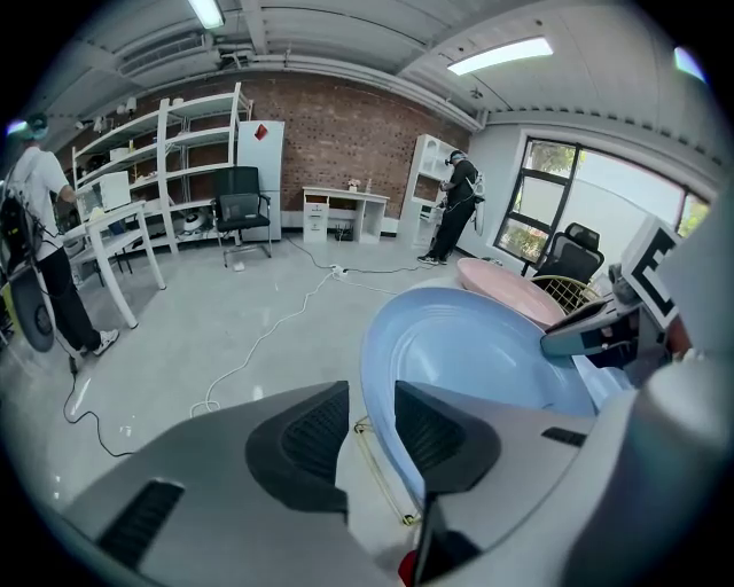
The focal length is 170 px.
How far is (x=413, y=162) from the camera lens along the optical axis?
242.1 cm

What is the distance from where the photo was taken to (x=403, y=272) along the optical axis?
1.899 metres

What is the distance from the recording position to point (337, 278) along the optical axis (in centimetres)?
154.4

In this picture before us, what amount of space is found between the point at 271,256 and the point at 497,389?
2025 mm

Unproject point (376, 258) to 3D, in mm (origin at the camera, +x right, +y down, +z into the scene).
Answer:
(86, -488, 2108)

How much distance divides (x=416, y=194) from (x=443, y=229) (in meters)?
1.184

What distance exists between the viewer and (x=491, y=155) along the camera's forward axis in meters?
2.169

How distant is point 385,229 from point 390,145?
1452mm

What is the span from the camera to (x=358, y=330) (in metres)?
1.053

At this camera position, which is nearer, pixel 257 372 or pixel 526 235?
pixel 257 372

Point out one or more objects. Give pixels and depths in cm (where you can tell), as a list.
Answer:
- person (46, 240)
- plate (482, 355): 15.4 cm

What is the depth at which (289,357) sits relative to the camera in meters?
0.812

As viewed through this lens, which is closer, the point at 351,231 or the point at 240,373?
the point at 240,373

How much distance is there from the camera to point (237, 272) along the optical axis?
136.1 centimetres

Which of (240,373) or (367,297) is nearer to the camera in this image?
(240,373)

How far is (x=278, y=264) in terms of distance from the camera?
5.228 ft

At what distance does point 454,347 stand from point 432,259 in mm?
2379

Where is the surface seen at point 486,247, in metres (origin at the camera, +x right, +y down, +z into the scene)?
(2.097, -0.915, 2.704)
